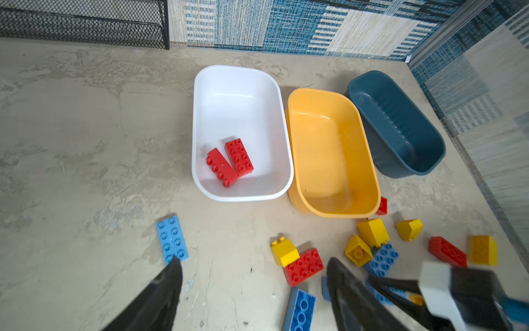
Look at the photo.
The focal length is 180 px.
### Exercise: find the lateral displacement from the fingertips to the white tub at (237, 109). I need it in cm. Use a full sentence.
To be in line with the white tub at (237, 109), the fingertips should slide 3.0 cm left.

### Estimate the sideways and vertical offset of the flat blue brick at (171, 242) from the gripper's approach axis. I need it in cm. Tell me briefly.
It's 12.2 cm left and 14.3 cm down.

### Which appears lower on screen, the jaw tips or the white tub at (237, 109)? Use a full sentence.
In the photo, the jaw tips appear lower than the white tub at (237, 109).

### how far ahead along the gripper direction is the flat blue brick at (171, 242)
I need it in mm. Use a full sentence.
The approach depth from the fingertips to the flat blue brick at (171, 242) is about 139 mm.

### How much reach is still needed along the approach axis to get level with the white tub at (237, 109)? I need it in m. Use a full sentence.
The forward distance from the fingertips along the tool axis to the white tub at (237, 109) is 0.346 m.

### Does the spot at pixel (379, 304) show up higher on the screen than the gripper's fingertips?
No.

